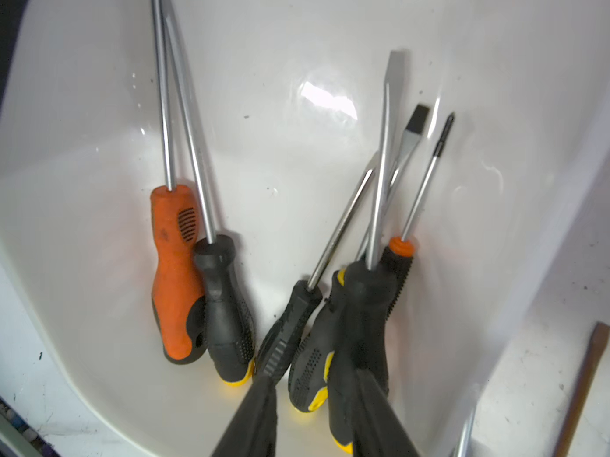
Farther one, the point at [120, 29] or the point at [210, 324]? Reply in plain English. -> The point at [210, 324] is deeper.
Depth to the point at [266, 149], please. Reply in plain English. -> It's about 13.1 centimeters away.
Distance of the point at [523, 435] from the lens? Reply in plain English. -> That's 15.2 centimeters.
11 centimeters: is the point at [114, 439] farther than that from the camera? Write 1 for yes and 0 for no. -> 1
Give me the direct distance from the point at [210, 324] to the point at [120, 29]. Reply in plain English. -> Looks like 12.9 centimeters.
What's the camera's distance to the point at [169, 389]? Reply in plain English. -> The point at [169, 389] sits about 17.0 centimeters away.
How far is it from the point at [523, 435] over to the point at [266, 149]? Reply in plain English. -> Somewhere around 18.8 centimeters.
Tell me if the point at [595, 437] is nearer to the camera than 8 centimeters. Write 1 for yes and 0 for no. -> 0
